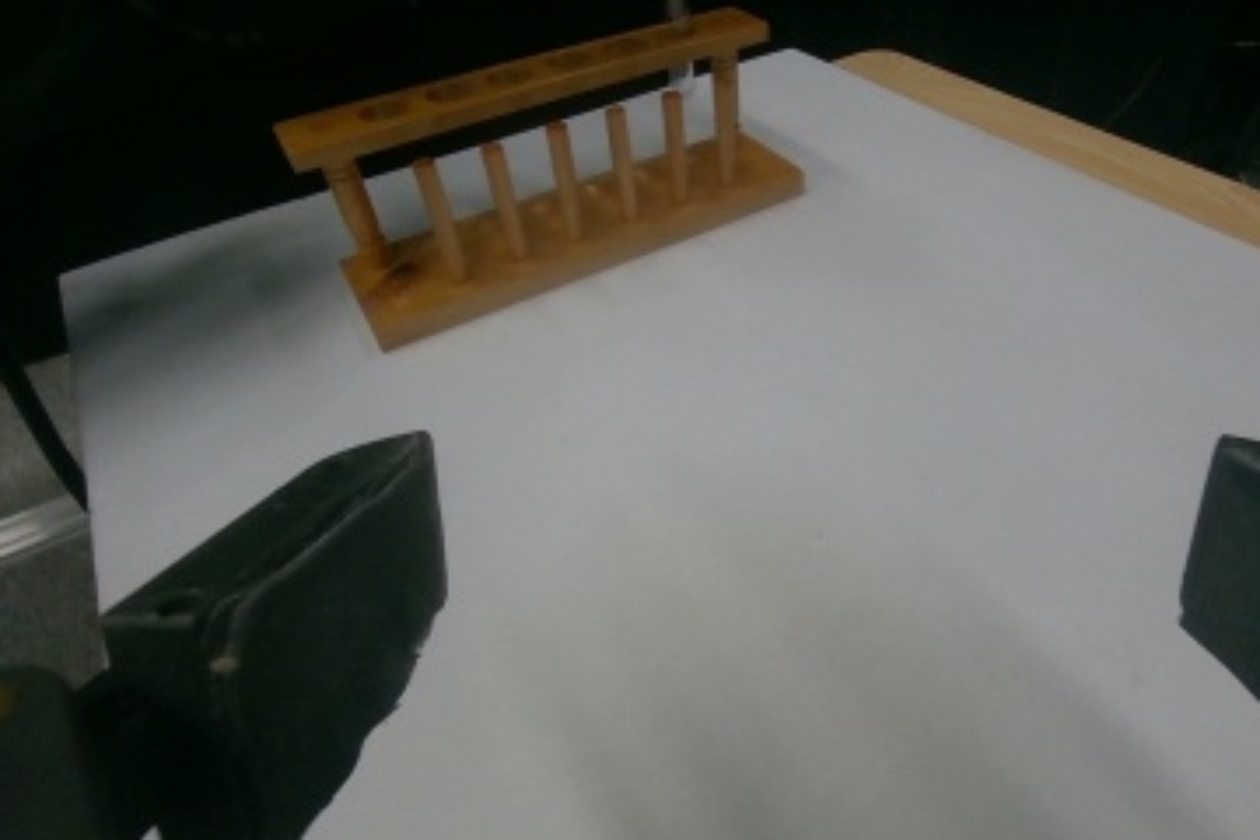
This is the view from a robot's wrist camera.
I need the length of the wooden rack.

about 200 millimetres

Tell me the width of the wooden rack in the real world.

about 104 millimetres

